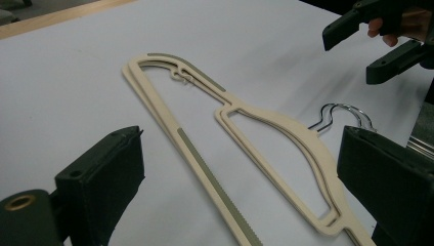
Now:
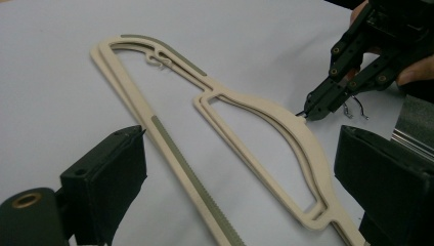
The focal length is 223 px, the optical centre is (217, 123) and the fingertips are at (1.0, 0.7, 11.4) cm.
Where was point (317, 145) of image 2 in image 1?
[329, 156]
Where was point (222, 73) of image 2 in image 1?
[239, 88]
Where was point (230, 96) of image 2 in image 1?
[247, 110]
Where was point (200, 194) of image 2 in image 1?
[223, 200]
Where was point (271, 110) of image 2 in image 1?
[285, 123]
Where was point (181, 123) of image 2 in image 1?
[204, 135]
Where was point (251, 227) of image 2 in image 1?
[269, 231]
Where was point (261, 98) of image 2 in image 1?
[276, 112]
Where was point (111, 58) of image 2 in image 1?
[139, 75]
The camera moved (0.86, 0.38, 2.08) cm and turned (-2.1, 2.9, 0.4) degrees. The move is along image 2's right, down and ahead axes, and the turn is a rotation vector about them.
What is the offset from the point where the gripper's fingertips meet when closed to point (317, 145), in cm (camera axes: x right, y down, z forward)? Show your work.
In image 1: (329, 156)
Lens distortion: small
Corrected for the turn = (329, 156) rotated by (2.1, -2.9, -0.4) degrees = (315, 146)
Shift in x = 315 - 317 = -2 px, too small to triangulate
Depth by eye ≈ 20.6 cm
Right of the camera = (x - centre x) × depth / focal length = (317 - 217) × 20.6 / 223 = 9.2 cm
Down from the camera = (y - centre y) × depth / focal length = (145 - 123) × 20.6 / 223 = 2.0 cm
From the fingertips = (right, down, depth) - fingertips = (9.2, 2.0, 20.6) - (1.0, 0.7, 11.4) = (8.2, 1.3, 9.2) cm
Between the fingers? no
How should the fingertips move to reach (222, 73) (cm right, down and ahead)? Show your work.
In image 1: (239, 88)
Lens distortion: small
Corrected for the turn = (239, 88) rotated by (2.1, -2.9, -0.4) degrees = (227, 80)
Shift in y = 80 - 73 = 7 px, too small to triangulate
Depth by eye ≈ 26.6 cm
Right of the camera = (x - centre x) × depth / focal length = (222 - 217) × 26.6 / 223 = 0.6 cm
Down from the camera = (y - centre y) × depth / focal length = (73 - 123) × 26.6 / 223 = -6.0 cm
From the fingertips = (right, down, depth) - fingertips = (0.6, -6.0, 26.6) - (1.0, 0.7, 11.4) = (-0.4, -6.7, 15.2) cm
Between the fingers? no
